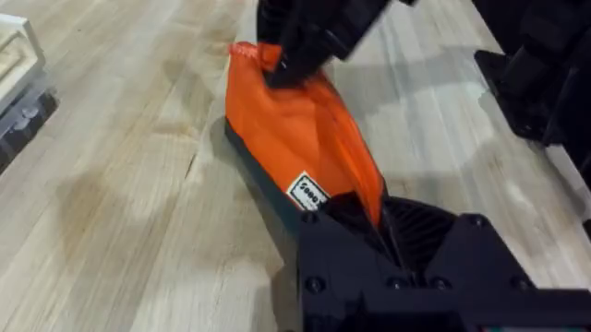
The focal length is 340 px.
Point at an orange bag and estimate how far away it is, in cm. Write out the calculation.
Location: (294, 125)
Edge pixels: (262, 165), (343, 106)
Size in pixels = √((343 − 262)² + (165 − 106)²) = 100 px
Actual size ≈ 6.7 cm
Distance = focal length × actual size / size in pixels = 340 × 6.7 / 100 = 22.8 cm
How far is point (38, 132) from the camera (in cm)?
30.4
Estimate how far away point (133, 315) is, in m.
0.226
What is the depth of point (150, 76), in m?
0.379
